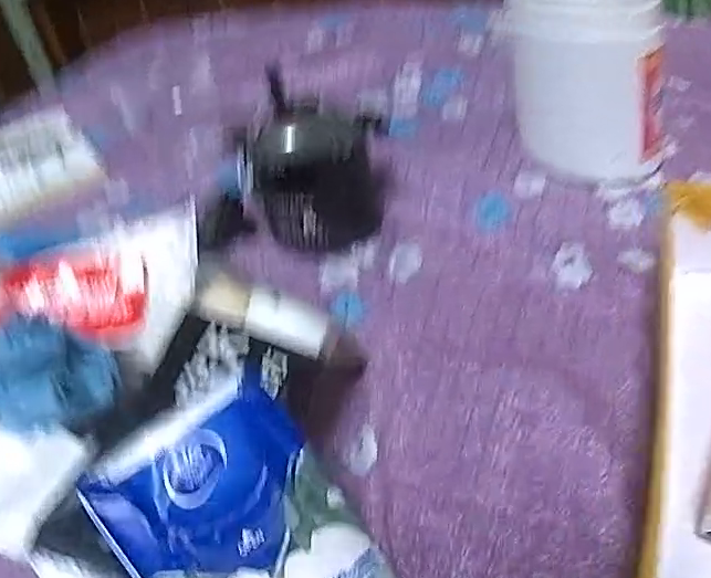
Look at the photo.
Now find how far the point at (420, 534) is from the point at (551, 83). I need it in centimeters.
=> 23.9 cm
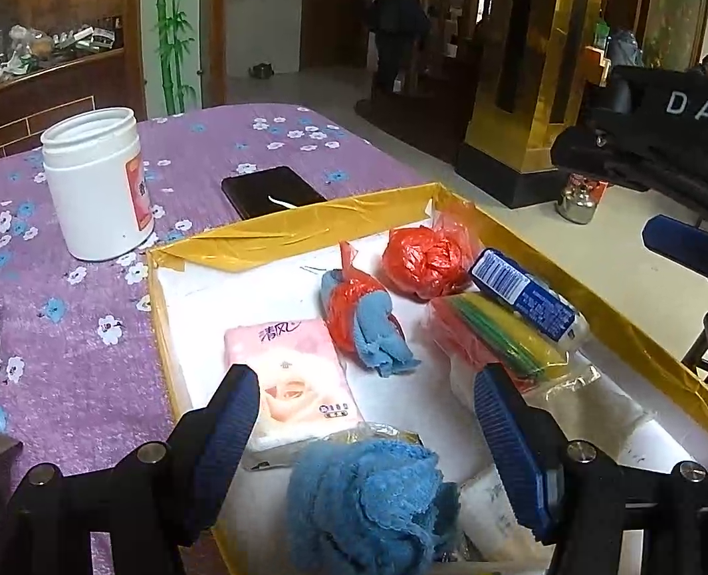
Now find how far the point at (447, 174) is from the point at (74, 183). I need it in centimeters.
=> 208.9 cm
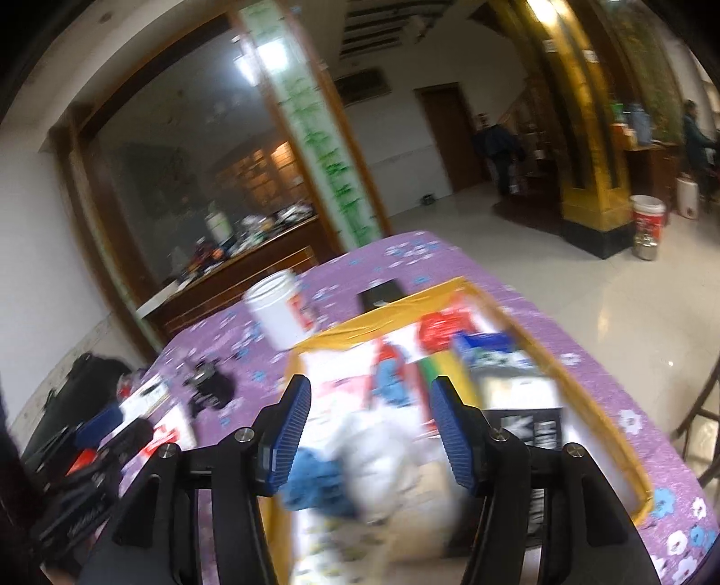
Now find how far the point at (453, 152) is from the point at (451, 108). I need it in centimeters.
=> 82.7 cm
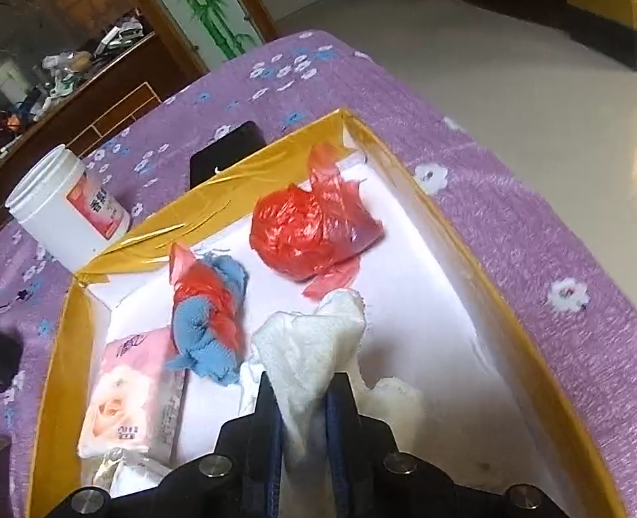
Now find how far the point at (67, 136) is from the point at (526, 224). I need it in centimeters.
=> 125.7 cm
